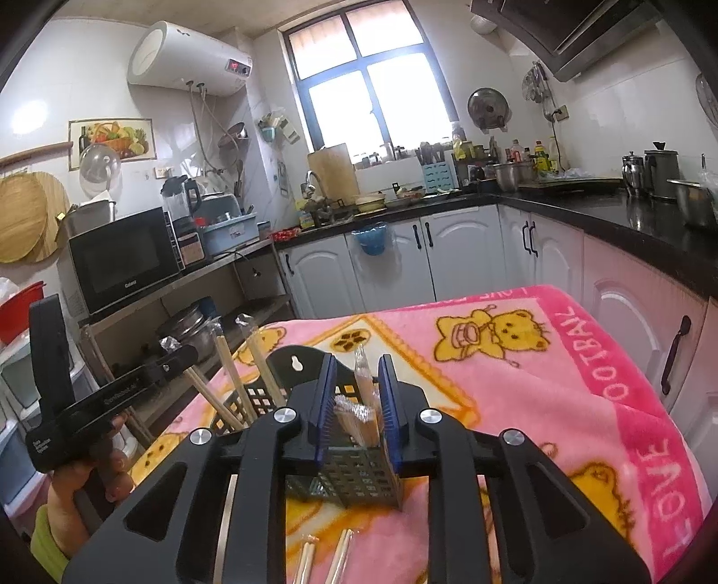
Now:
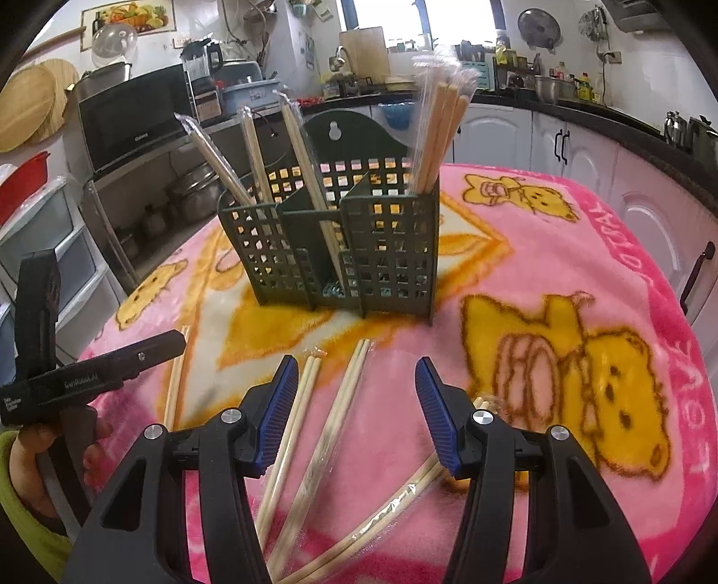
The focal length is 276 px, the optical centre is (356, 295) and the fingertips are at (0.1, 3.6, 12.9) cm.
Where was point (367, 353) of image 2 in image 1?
[349, 540]
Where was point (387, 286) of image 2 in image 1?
[359, 491]
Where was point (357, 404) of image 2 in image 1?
[346, 576]
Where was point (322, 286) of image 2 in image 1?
[309, 486]
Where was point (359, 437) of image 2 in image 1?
out of view
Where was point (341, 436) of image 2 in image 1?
out of view
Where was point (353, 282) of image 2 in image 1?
[332, 489]
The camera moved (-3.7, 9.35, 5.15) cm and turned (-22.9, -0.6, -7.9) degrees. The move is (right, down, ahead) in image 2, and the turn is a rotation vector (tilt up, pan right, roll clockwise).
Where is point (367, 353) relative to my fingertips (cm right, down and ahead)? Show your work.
Same point in image 1: (349, 540)
Lens distortion: too large to triangulate
Depth by eye ~ 20.6 cm
Right of the camera = (x - centre x) * depth / focal length = (367 - 356) * 20.6 / 276 = 0.8 cm
Down from the camera = (y - centre y) * depth / focal length = (353 - 295) * 20.6 / 276 = 4.3 cm
Offset = (right, down, depth) - fingertips = (0.8, 4.3, 20.6) - (0.1, 3.6, 12.9) = (0.7, 0.7, 7.7) cm
Is that point where the fingertips would close? no
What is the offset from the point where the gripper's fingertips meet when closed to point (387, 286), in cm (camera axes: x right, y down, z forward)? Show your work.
Same point in image 1: (359, 491)
Lens distortion: too large to triangulate
Depth by eye ~ 21.2 cm
Right of the camera = (x - centre x) * depth / focal length = (387 - 356) * 21.2 / 276 = 2.4 cm
Down from the camera = (y - centre y) * depth / focal length = (286 - 295) * 21.2 / 276 = -0.7 cm
Offset = (right, down, depth) - fingertips = (2.4, -0.7, 21.2) - (0.1, 3.6, 12.9) = (2.3, -4.3, 8.3) cm
Is that point where the fingertips would close? no
